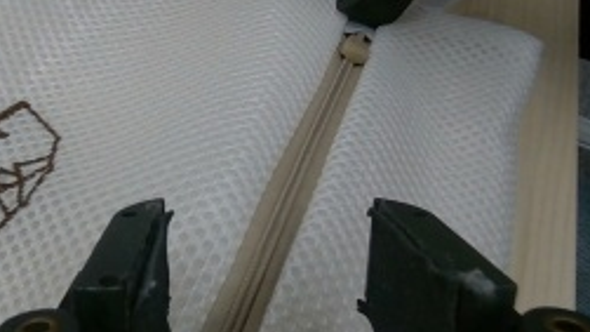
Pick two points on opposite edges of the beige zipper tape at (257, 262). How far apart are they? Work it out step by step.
Physical span ≈ 1.4 cm
Edges: (237, 253), (280, 272)
Span in the image = √((280 - 237)² + (272 - 253)²) = 47 px
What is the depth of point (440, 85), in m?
0.193
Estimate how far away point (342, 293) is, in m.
0.131
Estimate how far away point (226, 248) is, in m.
0.146
